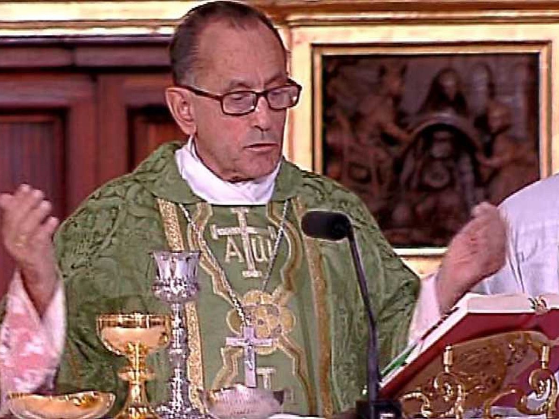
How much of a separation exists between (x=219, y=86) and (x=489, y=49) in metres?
4.71

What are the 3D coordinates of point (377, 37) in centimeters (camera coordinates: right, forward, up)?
(35, 1312, 62)

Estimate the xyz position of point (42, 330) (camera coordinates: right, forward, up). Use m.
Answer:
(-0.49, 7.65, -0.25)

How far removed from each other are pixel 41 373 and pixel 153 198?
137cm

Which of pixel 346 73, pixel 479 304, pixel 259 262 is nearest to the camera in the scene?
pixel 479 304

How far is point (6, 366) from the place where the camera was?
7654 millimetres

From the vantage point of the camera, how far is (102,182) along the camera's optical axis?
13635 mm

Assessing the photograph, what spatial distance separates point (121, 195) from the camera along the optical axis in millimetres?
8876

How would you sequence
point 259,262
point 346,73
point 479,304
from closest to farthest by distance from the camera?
point 479,304 → point 259,262 → point 346,73

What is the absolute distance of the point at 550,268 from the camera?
9.47 meters

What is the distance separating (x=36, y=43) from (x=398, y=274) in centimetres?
471

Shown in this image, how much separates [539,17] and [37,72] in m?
1.91

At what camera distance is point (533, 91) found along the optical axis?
13192mm

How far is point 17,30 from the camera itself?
13269mm

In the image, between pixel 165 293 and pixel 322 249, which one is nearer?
pixel 165 293

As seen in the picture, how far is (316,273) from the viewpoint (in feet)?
29.1

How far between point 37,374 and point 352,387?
4.26 feet

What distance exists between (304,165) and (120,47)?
2.87ft

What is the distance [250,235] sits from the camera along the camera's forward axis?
29.2 ft

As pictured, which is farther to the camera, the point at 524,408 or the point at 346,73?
the point at 346,73

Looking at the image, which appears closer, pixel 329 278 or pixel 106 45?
pixel 329 278

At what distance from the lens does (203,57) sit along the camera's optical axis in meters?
8.64

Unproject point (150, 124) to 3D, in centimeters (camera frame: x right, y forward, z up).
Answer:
(-48, 1374, 32)
